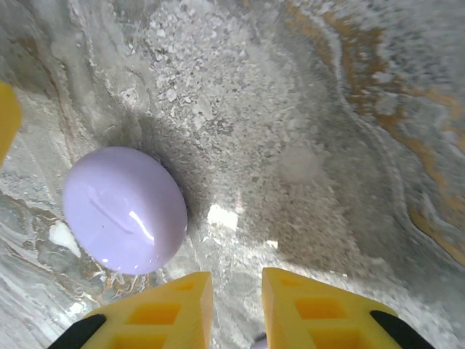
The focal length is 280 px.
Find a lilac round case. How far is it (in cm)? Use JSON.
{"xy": [125, 210], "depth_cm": 9.2}
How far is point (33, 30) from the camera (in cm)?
10.7
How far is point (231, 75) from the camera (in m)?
0.085
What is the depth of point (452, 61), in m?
0.065
